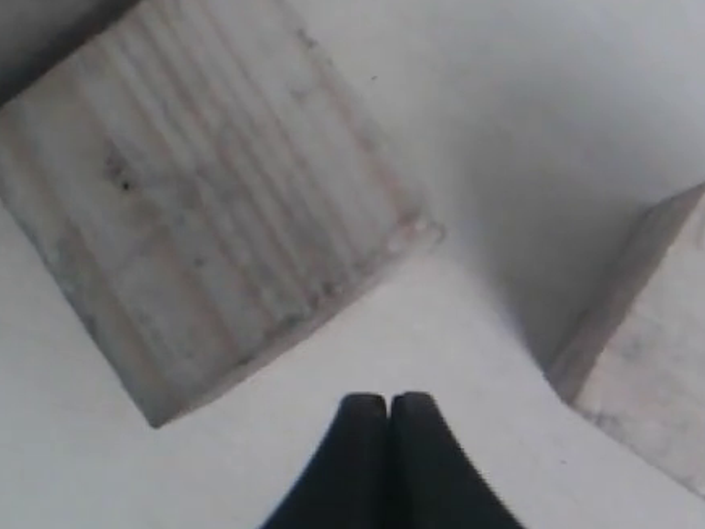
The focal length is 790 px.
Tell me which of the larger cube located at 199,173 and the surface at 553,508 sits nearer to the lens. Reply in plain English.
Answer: When the larger cube located at 199,173 and the surface at 553,508 are compared by distance to the camera, the closer is the larger cube located at 199,173.
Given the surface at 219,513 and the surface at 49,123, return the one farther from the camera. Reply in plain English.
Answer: Of the surface at 219,513 and the surface at 49,123, the more remote from the camera is the surface at 219,513.
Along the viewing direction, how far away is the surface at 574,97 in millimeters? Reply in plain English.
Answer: In this image, the depth of the surface at 574,97 is roughly 150 millimeters.
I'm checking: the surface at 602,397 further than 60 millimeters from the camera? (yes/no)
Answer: Yes.
